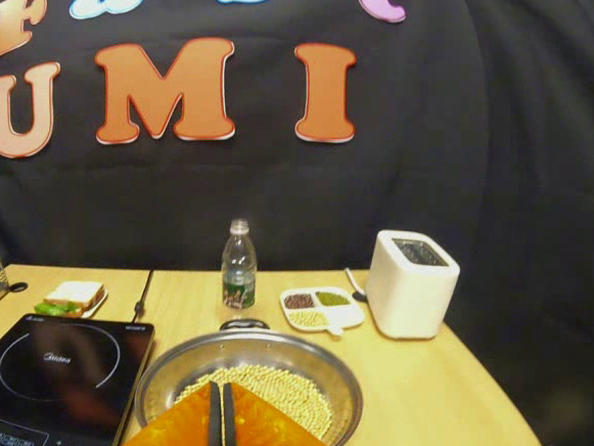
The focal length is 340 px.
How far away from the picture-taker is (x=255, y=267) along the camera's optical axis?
552 mm

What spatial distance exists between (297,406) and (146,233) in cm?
65.2

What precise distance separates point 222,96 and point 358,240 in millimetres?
570

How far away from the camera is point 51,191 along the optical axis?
2.372 feet

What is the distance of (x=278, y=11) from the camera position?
70.7 centimetres

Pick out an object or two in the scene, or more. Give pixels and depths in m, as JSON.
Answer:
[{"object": "bench", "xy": [461, 420], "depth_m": 0.350}, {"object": "pot", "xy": [248, 375], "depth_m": 0.401}, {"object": "induction cooktop", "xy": [43, 390], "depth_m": 0.260}]

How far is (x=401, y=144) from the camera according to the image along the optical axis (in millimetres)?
875

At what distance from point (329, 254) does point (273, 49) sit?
0.646m

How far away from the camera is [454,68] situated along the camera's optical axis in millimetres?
825

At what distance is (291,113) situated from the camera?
2.635 feet

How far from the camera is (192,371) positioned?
1.255 feet

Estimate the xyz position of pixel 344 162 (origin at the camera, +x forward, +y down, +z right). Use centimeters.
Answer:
(86.5, -18.4, 13.1)

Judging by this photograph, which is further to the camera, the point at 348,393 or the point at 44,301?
the point at 44,301

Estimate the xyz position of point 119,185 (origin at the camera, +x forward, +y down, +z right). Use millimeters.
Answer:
(756, -118, -455)

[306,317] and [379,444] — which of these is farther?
[306,317]

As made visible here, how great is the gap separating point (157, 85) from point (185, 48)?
0.438 ft

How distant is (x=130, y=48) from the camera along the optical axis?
658 mm

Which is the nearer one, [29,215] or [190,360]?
[190,360]
